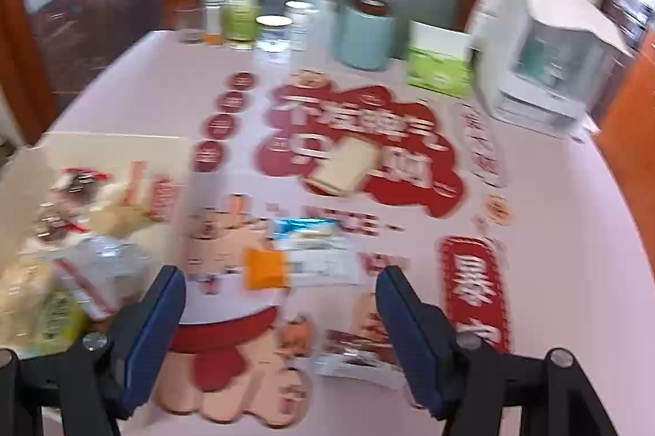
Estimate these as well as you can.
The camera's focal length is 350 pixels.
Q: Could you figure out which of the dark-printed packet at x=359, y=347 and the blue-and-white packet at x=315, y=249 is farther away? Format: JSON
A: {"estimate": "blue-and-white packet"}
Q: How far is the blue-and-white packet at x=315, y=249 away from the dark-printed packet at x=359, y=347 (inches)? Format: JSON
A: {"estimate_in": 4.6}
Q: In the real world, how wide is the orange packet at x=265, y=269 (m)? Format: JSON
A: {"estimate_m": 0.045}
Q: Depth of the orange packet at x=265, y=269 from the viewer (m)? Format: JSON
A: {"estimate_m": 0.356}
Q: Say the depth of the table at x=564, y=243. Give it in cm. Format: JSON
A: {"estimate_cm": 40.7}
